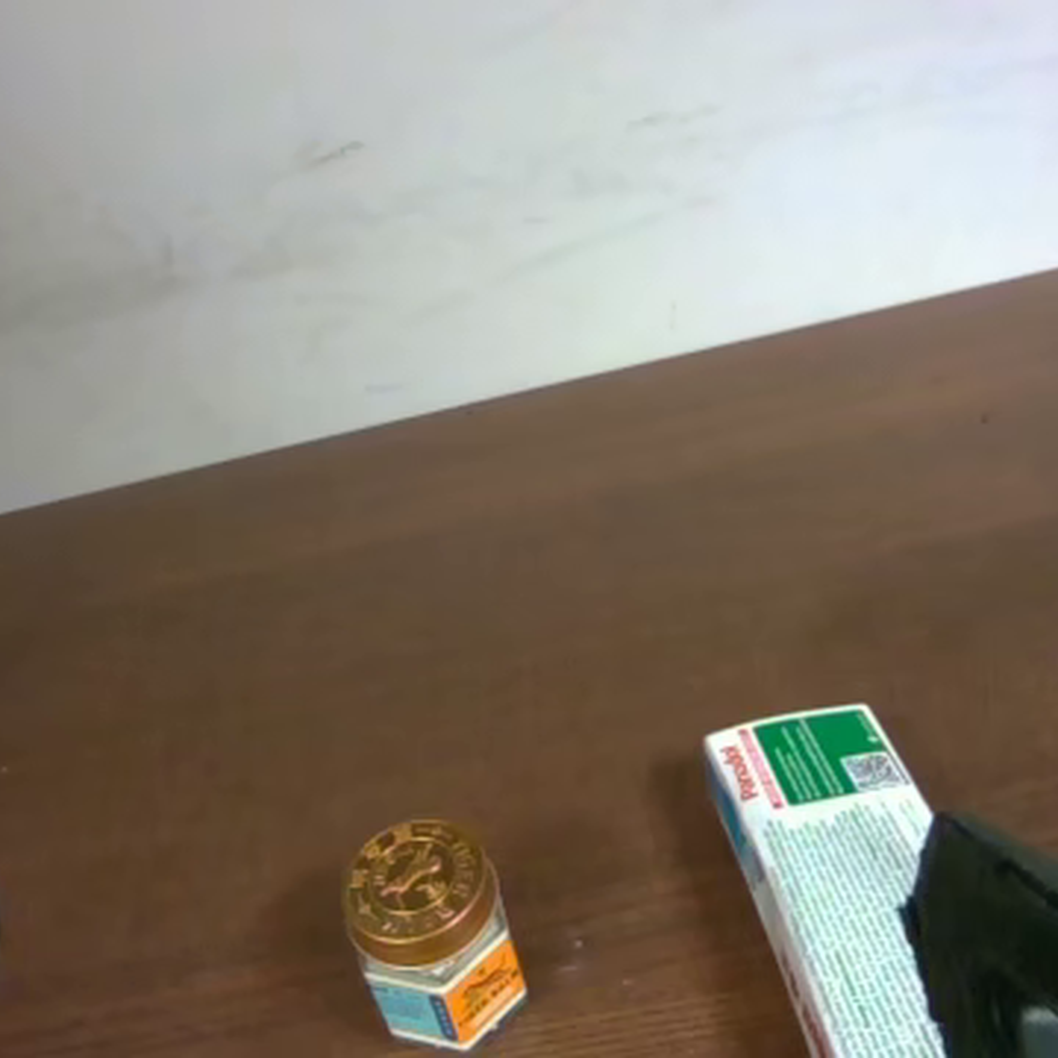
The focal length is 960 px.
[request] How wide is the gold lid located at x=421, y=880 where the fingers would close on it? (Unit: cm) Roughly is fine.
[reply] 4 centimeters
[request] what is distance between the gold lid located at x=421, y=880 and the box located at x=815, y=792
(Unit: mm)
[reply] 113 millimeters
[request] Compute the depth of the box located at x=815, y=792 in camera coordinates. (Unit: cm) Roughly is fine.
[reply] 27 centimeters
